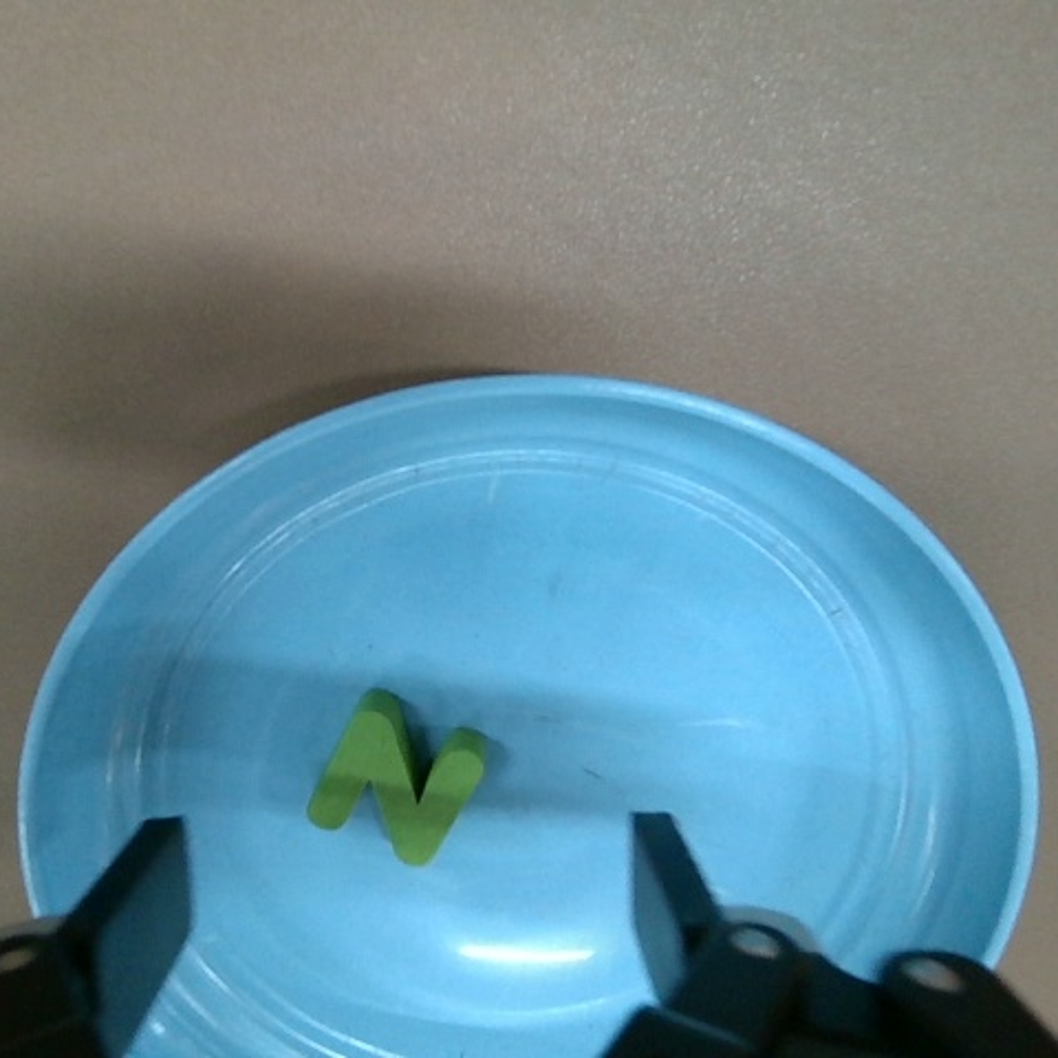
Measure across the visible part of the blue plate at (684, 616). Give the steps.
True size ~ 18.0 cm
Edge pixels: (34, 717), (1028, 717)
Size in the image = 1028 - 34 = 994 px
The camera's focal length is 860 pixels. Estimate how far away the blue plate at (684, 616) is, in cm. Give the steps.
Distance from the camera = focal length * true size / size in the image = 860 * 18.0 / 994 = 15.6 cm
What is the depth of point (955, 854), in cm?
17.3
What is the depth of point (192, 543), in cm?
15.3
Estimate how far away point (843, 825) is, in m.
0.182
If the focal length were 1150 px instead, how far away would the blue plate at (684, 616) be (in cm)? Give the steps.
Distance from the camera = focal length * true size / size in the image = 1150 * 18.0 / 994 = 20.8 cm
